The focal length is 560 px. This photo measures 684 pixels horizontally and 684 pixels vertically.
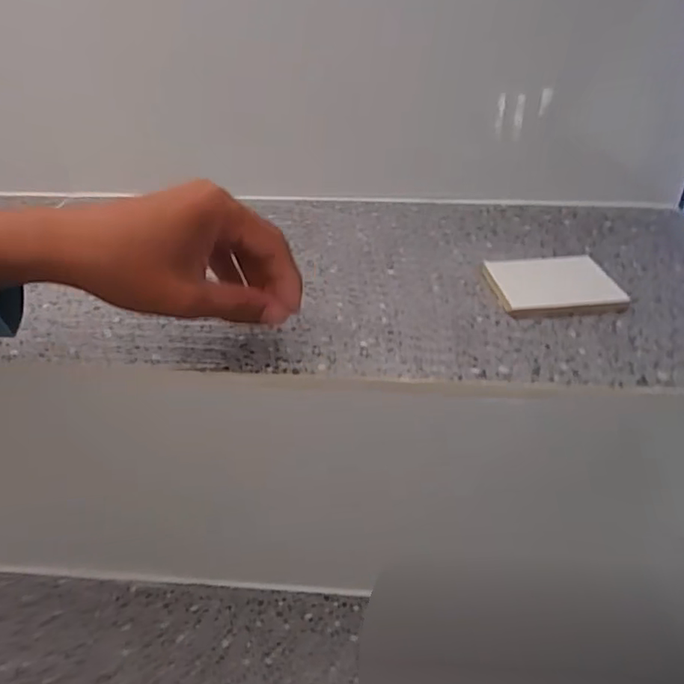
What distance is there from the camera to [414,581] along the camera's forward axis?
45.4cm

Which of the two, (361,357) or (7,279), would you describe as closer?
(7,279)

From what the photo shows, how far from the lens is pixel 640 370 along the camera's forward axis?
33.0 centimetres

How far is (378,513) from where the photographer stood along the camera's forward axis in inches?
19.35

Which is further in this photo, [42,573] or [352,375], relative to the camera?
[42,573]

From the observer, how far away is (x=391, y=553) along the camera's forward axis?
472 millimetres

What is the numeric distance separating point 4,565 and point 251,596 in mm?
218

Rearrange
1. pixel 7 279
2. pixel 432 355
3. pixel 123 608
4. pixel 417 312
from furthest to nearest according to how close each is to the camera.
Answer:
pixel 123 608, pixel 417 312, pixel 432 355, pixel 7 279

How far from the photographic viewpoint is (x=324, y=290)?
1.367ft

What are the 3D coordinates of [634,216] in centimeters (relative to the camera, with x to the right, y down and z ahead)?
(26.2, -11.2, 50.7)

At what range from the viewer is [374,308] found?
395 mm

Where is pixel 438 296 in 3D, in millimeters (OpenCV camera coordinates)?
(69, -33, 408)

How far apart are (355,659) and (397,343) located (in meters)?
0.241

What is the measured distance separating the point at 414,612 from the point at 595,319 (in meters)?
0.260

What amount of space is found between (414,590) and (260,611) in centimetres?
12.3

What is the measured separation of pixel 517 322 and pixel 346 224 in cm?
19.9

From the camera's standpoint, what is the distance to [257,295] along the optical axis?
31.7cm

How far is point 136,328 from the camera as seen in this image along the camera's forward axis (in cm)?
38.0

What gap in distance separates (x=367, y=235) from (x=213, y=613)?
33.4 centimetres

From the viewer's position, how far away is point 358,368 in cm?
34.0

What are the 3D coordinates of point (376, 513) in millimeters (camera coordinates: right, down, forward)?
(30, 149, 491)

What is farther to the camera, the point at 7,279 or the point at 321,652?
the point at 321,652

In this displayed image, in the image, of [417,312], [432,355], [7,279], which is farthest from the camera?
[417,312]
